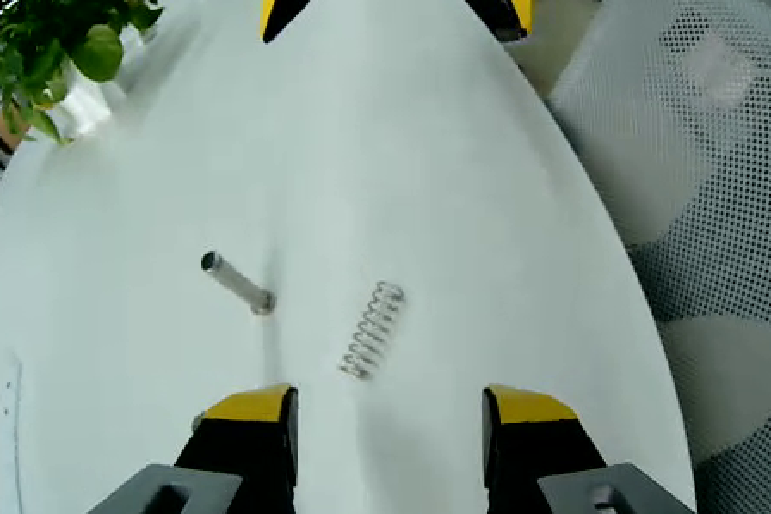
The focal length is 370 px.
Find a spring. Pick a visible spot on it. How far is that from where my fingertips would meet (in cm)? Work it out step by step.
Where the fingertips would meet: pixel (392, 406), depth ≈ 11.6 cm
Spring: pixel (379, 317), depth ≈ 19.5 cm
Forward = object depth - fingertip depth = 19.5 - 11.6 = 7.9 cm
Right of the fingertips ≈ -0.5 cm
Down from the fingertips ≈ -1.4 cm
Total distance = √(forward² + right² + down²) = √(7.9² + (-0.5)² + (-1.4)²) = 8.0 cm
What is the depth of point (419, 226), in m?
0.220
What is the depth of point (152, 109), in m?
0.398
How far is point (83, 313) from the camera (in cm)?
24.3
